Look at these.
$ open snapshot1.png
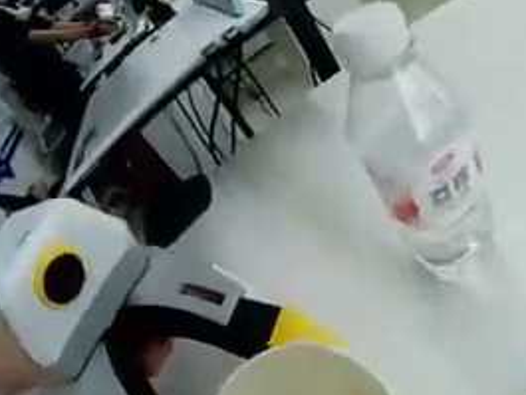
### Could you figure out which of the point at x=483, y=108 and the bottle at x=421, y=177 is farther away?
the point at x=483, y=108

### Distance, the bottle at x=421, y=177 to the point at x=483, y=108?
8.2 inches

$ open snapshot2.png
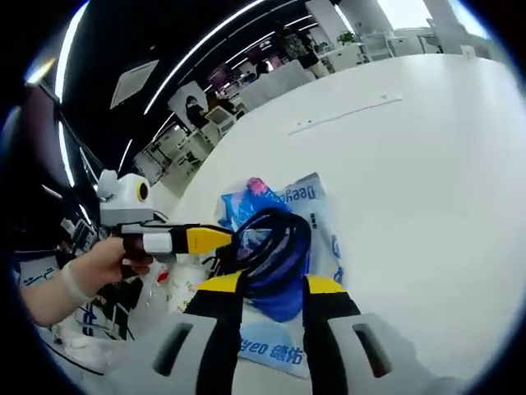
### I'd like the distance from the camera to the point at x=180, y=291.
6.0 inches

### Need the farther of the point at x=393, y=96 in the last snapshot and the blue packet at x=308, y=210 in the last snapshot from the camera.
the point at x=393, y=96 in the last snapshot

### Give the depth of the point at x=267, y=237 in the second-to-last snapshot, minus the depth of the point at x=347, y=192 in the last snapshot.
7.2 inches

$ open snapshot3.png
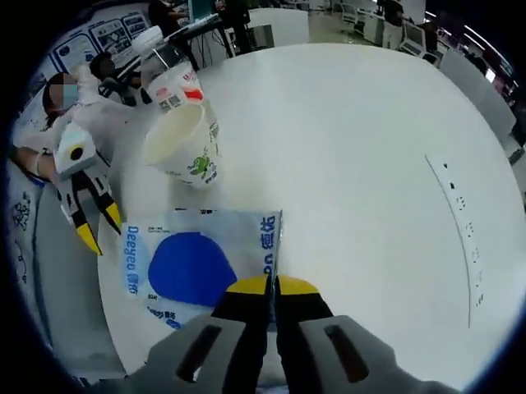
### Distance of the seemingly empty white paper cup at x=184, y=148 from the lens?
4.8 inches

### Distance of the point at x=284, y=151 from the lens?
7.7 inches

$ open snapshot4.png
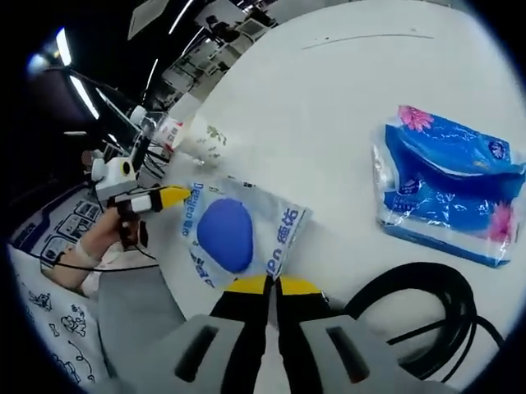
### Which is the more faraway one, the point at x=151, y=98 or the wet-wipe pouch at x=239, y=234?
the point at x=151, y=98

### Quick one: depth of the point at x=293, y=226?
5.4 inches

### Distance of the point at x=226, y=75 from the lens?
21.9 inches

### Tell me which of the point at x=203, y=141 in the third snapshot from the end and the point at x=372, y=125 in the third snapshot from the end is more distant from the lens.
the point at x=203, y=141 in the third snapshot from the end

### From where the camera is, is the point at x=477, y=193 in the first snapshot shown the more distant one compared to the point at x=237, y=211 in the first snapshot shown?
nope

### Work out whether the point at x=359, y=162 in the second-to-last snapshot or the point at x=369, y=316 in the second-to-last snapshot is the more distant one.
the point at x=359, y=162 in the second-to-last snapshot

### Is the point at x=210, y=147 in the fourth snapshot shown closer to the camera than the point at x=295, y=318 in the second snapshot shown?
nope

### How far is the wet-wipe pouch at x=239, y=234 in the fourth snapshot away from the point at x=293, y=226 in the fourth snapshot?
2.3 inches

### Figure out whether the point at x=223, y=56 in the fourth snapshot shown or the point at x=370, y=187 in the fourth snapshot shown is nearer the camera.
the point at x=370, y=187 in the fourth snapshot shown

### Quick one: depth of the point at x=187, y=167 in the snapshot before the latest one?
5.5 inches

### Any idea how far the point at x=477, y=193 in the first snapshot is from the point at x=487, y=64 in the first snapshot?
9.9 inches

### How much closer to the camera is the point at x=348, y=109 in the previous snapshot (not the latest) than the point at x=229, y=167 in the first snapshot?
11.4 inches

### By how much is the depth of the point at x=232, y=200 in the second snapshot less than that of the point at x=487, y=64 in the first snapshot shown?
4.8 inches

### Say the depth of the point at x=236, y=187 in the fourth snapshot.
7.7 inches

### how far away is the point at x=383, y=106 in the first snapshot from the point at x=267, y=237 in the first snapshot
8.8 inches

